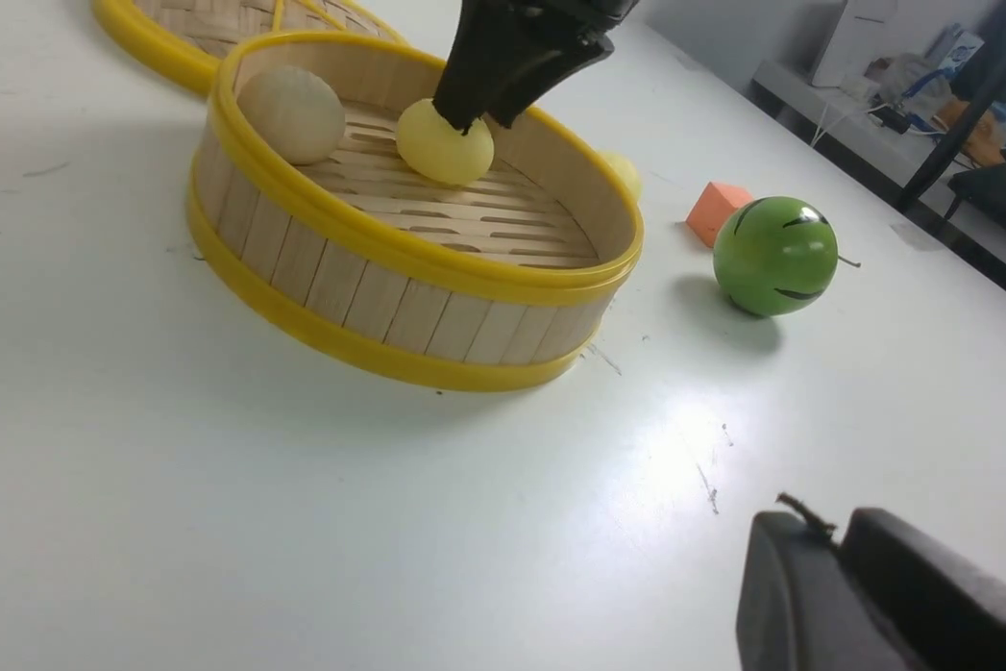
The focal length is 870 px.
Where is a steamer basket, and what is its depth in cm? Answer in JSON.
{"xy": [447, 285], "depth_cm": 35.5}
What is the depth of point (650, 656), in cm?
32.0
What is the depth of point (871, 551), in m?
0.103
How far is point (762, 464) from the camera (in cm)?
45.4
